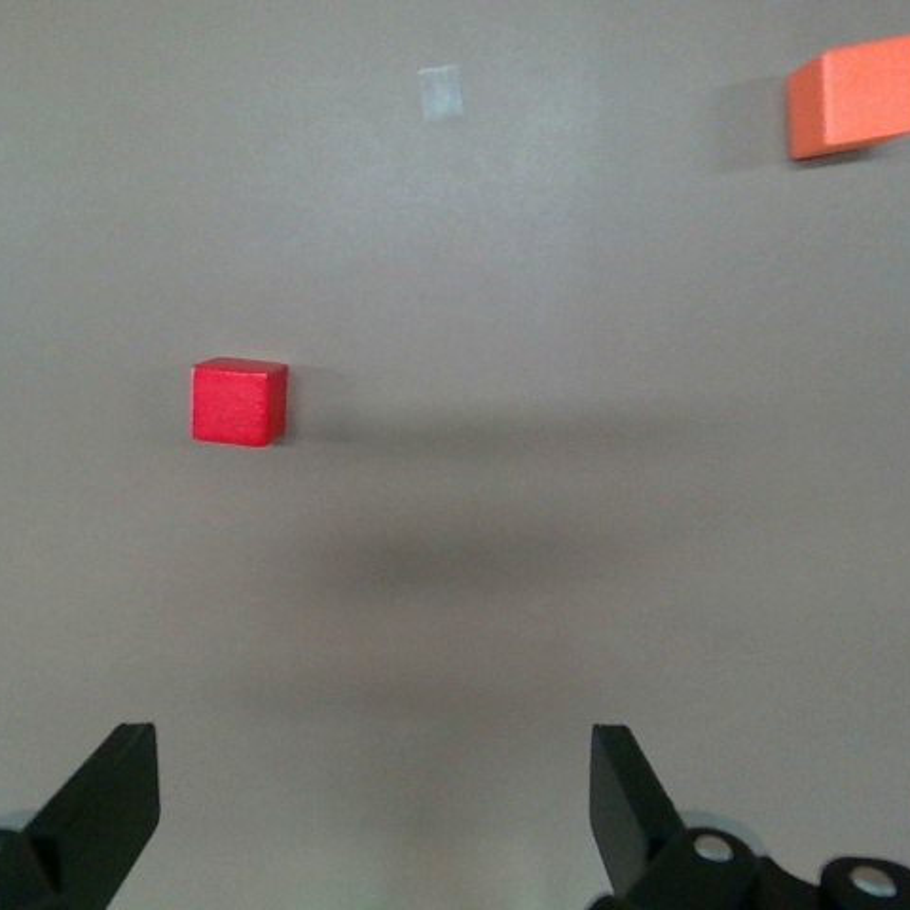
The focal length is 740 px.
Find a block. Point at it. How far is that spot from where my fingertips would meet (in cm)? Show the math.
Where the fingertips would meet: at (376, 741), depth ≈ 16.4 cm
Block: at (857, 95), depth ≈ 40.1 cm
Ahead = object depth − fingertip depth = 40.1 − 16.4 = 23.7 cm
Right of the fingertips ≈ 25.0 cm
Down from the fingertips ≈ -26.5 cm
Straight-line distance = √(ahead² + right² + down²) = √(23.7² + 25.0² + (-26.5)²) = 43.5 cm
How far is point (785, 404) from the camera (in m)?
0.49
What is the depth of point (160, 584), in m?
0.55
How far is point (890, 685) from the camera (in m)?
0.53
